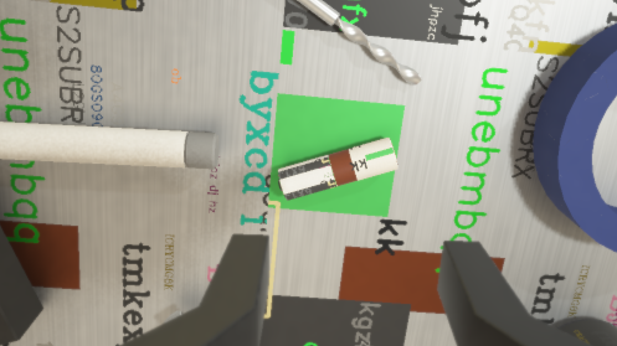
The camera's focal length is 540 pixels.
**How far does the camera sit from the battery at column 337, row 169 (centimeters)? A rough figure will do.**
about 22 cm

**Depth reading at point column 333, row 282 (centimeters)? A rough figure will do.**
about 26 cm

**Work out how far the marker at column 85, row 144 is from the battery at column 337, row 169. In centimeters, please. A rough figure will do.**
about 10 cm

**For my depth test, please say which of point column 90, row 287 and point column 556, row 129 is the farther object.**
point column 90, row 287

**Kindly provide the distance between point column 72, row 267 and point column 174, row 25. In centimeters, please. A rough figure will do.**
about 12 cm

**What distance separates point column 90, row 287 from point column 333, row 282 (centimeters)? A rough figure will do.**
about 11 cm

**How far away does the marker at column 85, row 144 sit from the point where this was shot (centimeters)? A rough figure will do.**
about 22 cm

